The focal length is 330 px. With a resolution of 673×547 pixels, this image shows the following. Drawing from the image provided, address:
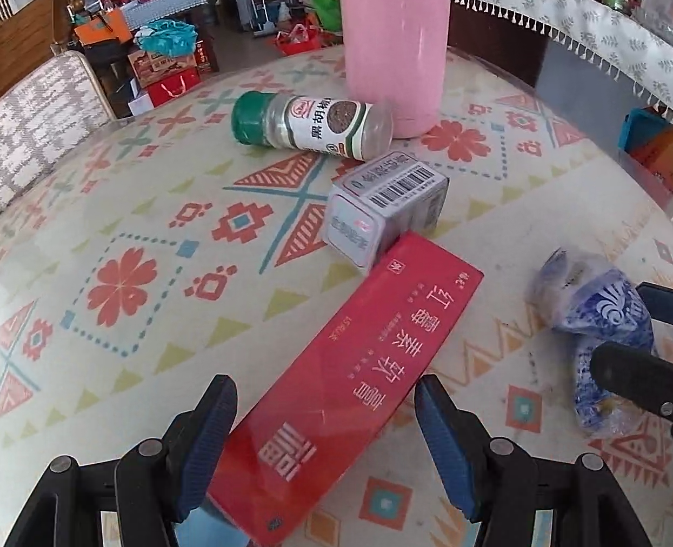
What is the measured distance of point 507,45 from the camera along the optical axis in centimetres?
97.1

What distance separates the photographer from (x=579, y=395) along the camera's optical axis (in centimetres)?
10.9

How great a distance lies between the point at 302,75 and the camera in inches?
11.69

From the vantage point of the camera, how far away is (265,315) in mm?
153

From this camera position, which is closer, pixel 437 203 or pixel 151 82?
pixel 437 203

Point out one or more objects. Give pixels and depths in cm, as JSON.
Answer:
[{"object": "green-capped spice jar", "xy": [312, 124], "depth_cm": 18.5}, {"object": "long red box", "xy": [350, 382], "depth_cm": 10.9}, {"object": "patterned tablecloth", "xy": [73, 398], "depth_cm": 13.2}, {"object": "grey barcode box", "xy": [382, 209], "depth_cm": 13.6}, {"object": "wrapper", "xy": [599, 323], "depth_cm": 10.8}, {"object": "upright pink flask", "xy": [393, 26], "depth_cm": 14.9}]

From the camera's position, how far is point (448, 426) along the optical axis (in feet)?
0.268

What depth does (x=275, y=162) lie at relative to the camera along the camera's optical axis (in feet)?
0.706

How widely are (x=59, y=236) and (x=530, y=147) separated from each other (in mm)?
388

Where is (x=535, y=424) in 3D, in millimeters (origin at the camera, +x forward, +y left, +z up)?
(114, -87, -64)

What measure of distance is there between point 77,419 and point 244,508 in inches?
4.58

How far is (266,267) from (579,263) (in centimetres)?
16.0

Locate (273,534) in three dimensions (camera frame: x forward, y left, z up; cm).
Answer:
(8.2, 2.0, -8.4)

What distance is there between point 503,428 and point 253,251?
15.0 cm

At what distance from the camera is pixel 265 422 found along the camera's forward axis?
10.3cm

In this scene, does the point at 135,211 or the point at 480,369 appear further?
the point at 135,211

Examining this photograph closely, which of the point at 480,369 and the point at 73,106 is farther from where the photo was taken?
the point at 73,106

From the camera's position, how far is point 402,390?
107 mm
